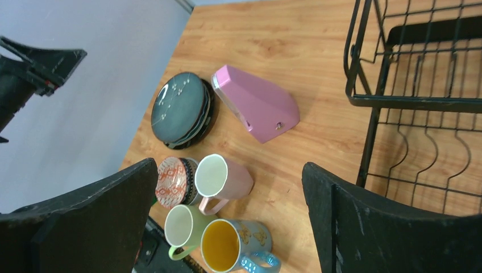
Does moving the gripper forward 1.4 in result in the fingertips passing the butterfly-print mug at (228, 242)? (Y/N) N
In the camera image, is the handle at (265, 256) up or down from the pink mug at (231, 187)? down
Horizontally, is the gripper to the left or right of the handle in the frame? left
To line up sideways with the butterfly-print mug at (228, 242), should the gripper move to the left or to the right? left
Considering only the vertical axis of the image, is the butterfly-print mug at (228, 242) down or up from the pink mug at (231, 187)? down
